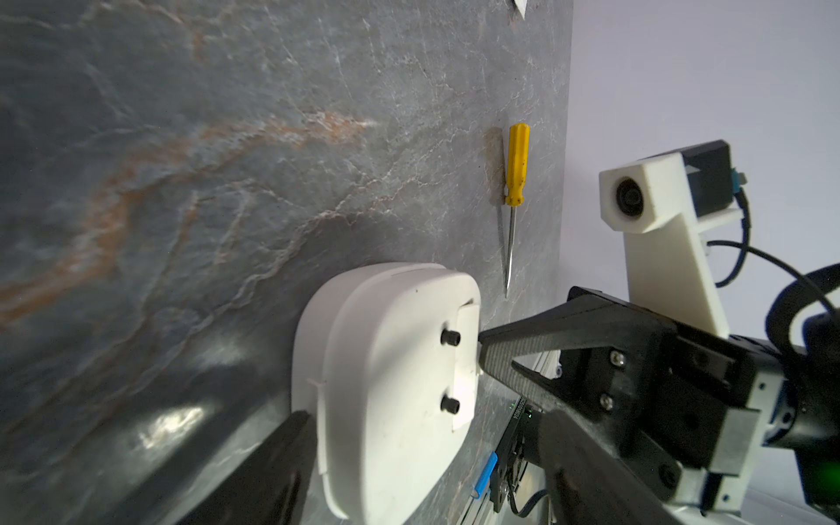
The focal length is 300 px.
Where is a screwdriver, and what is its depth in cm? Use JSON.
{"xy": [520, 132], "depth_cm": 25.9}
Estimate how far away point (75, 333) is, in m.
0.065
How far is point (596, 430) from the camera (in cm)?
13.1
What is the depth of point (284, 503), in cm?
8.3
